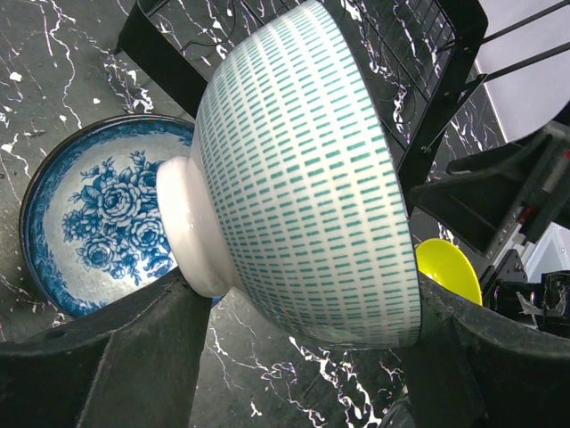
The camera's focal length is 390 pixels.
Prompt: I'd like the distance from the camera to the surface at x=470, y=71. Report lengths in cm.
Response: About 58.0 centimeters from the camera.

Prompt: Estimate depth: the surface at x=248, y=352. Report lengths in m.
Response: The surface at x=248, y=352 sits about 0.338 meters away.

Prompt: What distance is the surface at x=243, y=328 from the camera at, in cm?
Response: About 33.9 centimeters from the camera.

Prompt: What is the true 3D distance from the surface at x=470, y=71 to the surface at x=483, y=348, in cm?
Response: That's roughly 61.9 centimeters.

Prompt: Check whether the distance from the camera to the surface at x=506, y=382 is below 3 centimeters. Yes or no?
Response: no

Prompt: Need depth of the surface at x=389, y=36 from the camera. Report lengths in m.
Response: Its depth is about 0.498 meters.

